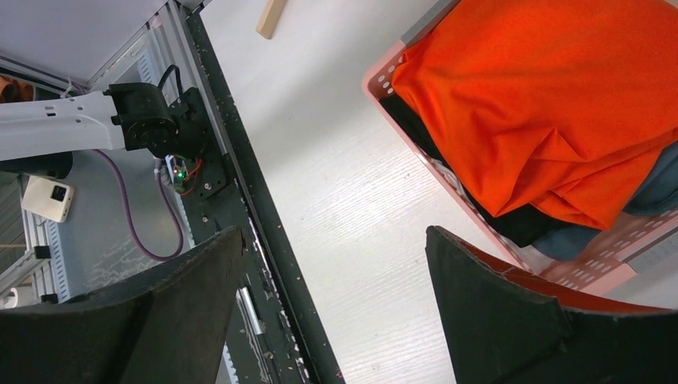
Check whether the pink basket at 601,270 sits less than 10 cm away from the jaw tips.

No.

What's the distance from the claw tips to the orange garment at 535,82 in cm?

24.1 cm.

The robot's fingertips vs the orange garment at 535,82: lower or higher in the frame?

Lower.

